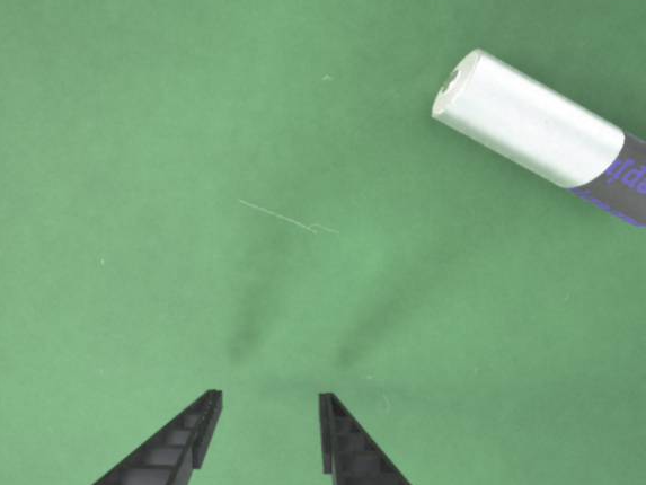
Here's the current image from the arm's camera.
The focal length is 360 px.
- gap between jaw tips and the battery?
A) 0.111 m B) 0.066 m
- A) 0.111 m
- Find how much the spot at x=631, y=447 is above or below the end effector axis, per the wrist camera.
A) 0.022 m up B) 0.022 m down
- B) 0.022 m down
- Tell me the sideways offset of the spot at x=284, y=359 relative to the end effector.
- 0.004 m right
- what sideways move puts the gripper in line with the spot at x=631, y=447?
A) 0.130 m right B) 0.130 m left
- A) 0.130 m right
- How much approach distance remains between the fingertips and the spot at x=631, y=447?
- 0.011 m
